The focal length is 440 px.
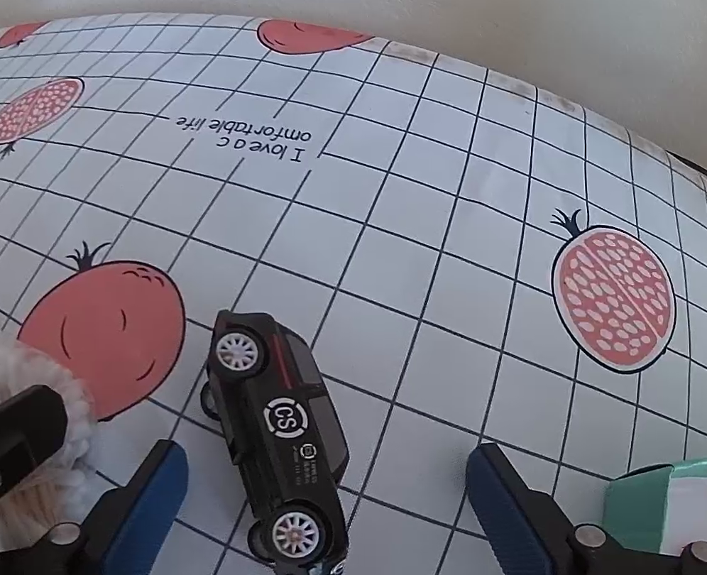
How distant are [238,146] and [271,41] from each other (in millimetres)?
96

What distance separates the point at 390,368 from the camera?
13.4 centimetres

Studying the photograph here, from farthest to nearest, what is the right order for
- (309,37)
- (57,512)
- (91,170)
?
(309,37) > (91,170) > (57,512)

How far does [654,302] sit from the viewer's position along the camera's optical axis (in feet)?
0.505

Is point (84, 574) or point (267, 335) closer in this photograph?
point (84, 574)

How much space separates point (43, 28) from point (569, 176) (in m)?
0.416

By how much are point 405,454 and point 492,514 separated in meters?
0.035

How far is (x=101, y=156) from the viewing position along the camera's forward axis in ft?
0.577

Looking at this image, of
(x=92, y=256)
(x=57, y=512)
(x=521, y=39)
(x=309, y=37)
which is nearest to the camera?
(x=57, y=512)

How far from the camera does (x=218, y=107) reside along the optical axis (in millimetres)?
193

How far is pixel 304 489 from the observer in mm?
86

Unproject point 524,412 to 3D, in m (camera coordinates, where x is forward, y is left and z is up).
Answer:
(0.129, -0.056, -0.039)

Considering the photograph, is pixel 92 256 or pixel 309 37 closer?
pixel 92 256

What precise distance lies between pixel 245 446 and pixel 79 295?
0.096m

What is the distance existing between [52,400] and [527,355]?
0.146 meters

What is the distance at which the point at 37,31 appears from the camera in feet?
0.856

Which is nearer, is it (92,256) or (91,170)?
(92,256)

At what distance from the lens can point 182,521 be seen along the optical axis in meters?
0.106

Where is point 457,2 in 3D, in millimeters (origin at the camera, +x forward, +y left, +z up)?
(252, -75, 200)

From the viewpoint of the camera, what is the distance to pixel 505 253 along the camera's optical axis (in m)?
0.158

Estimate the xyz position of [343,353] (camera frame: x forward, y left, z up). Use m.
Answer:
(0.135, 0.003, -0.021)

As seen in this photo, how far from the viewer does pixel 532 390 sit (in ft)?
0.434

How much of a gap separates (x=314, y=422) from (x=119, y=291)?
0.300ft
